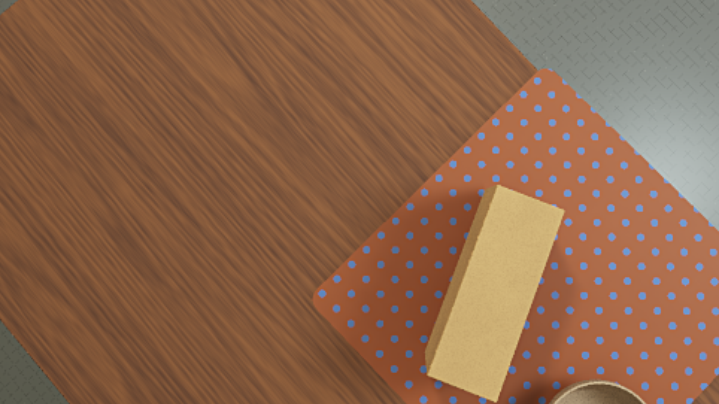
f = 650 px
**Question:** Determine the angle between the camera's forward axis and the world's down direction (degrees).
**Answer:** 5

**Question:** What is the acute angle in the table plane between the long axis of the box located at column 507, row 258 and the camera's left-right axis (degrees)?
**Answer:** 69

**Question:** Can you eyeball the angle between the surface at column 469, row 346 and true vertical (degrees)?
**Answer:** 90

